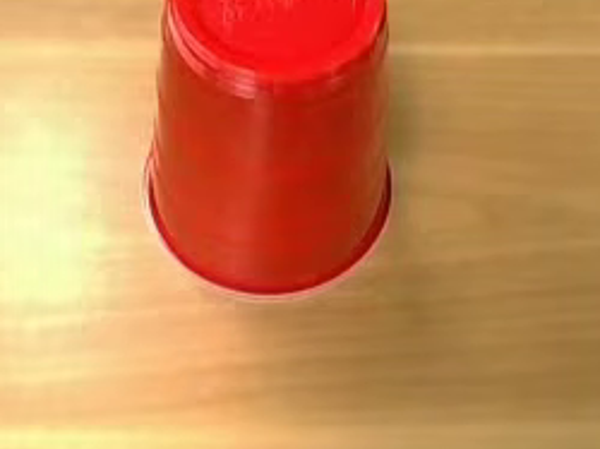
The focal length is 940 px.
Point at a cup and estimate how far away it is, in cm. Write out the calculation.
Position in the image: (270, 171)
Endpoints: (159, 103), (385, 103)
Span in pixels = 385 - 159 = 226 px
Real span ≈ 6.9 cm
Distance = focal length · real span / span in pixels = 940 · 6.9 / 226 = 28.7 cm
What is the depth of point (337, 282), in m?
0.35
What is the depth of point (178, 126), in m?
0.29
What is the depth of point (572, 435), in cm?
32.5
